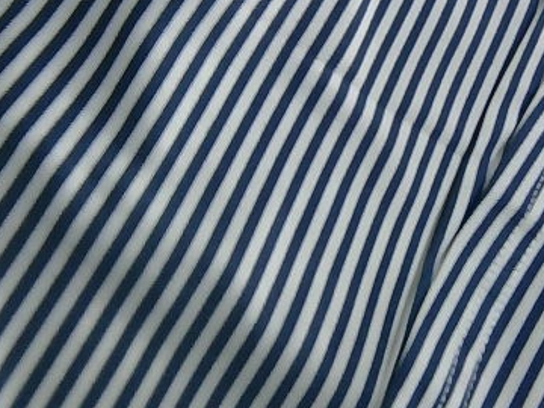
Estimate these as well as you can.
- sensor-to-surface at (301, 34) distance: 19.6 cm
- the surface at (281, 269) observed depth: 18.1 cm
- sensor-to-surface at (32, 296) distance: 16.5 cm
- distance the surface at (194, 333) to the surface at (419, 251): 6.6 cm
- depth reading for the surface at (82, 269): 16.8 cm
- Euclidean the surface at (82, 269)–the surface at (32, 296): 1.2 cm
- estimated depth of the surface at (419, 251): 19.4 cm
